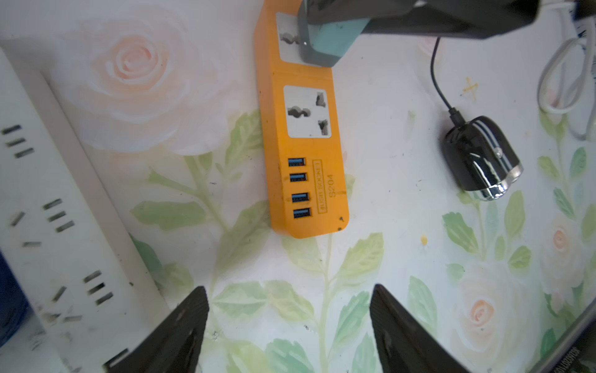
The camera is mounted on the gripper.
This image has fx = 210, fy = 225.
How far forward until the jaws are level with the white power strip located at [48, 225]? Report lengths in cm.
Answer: 2.3 centimetres
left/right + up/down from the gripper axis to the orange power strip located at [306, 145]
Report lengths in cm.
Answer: Right by 1.0 centimetres, up by 4.5 centimetres
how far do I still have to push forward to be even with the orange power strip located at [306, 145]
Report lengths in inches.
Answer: 2.8 inches
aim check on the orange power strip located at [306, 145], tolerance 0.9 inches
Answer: No
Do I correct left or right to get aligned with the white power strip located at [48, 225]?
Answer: Left
